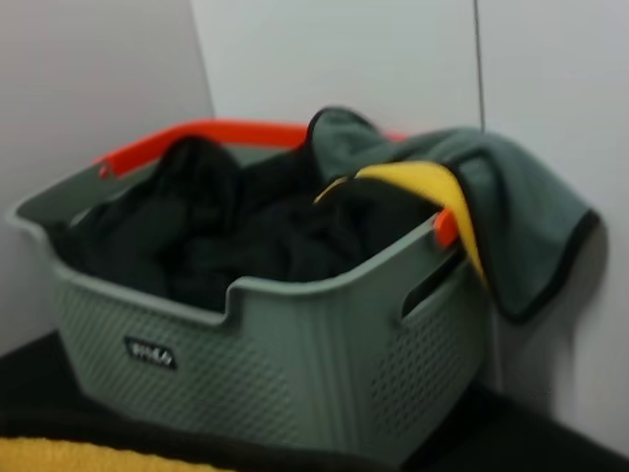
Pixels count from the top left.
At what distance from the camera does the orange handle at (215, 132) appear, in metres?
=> Approx. 0.884 m.
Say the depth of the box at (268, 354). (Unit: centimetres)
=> Approx. 56.4 cm.
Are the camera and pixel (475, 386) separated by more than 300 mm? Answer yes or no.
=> Yes.
